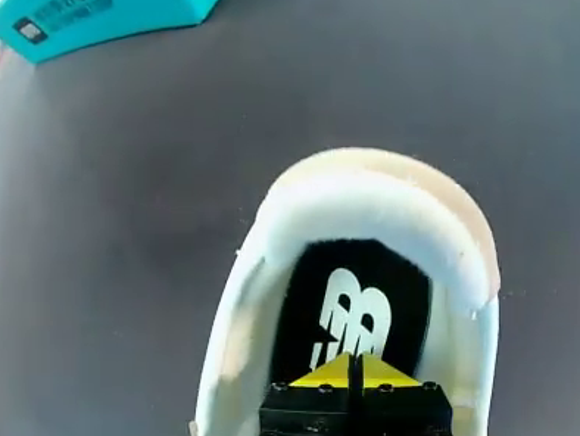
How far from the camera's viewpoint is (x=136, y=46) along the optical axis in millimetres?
238

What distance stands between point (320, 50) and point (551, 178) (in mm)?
173

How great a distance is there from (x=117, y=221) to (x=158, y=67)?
127 millimetres

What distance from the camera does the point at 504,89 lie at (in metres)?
0.156

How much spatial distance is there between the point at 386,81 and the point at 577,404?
0.251m

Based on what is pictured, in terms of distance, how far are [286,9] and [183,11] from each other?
87 millimetres

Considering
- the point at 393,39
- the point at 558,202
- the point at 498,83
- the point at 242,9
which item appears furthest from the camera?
the point at 242,9

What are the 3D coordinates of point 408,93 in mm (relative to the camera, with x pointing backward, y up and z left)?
(-170, 78, -69)

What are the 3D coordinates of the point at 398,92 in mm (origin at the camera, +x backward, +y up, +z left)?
(-172, 79, -63)

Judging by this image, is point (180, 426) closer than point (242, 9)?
Yes

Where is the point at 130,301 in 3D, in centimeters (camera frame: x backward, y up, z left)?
(-18.8, -5.3, 11.2)

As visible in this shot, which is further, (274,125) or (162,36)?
(162,36)

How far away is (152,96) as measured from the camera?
0.708ft

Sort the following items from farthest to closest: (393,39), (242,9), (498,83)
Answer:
(242,9) > (393,39) > (498,83)

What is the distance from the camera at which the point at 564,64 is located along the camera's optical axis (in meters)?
0.148

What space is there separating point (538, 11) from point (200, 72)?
0.288 metres

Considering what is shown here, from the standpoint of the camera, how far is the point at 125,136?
21.5 centimetres

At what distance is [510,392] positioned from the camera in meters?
0.123

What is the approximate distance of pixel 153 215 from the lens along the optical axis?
0.635ft

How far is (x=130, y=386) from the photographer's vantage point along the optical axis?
17.9 cm

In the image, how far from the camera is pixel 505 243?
0.463ft

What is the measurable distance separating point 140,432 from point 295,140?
0.766 feet

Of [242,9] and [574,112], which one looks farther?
[242,9]
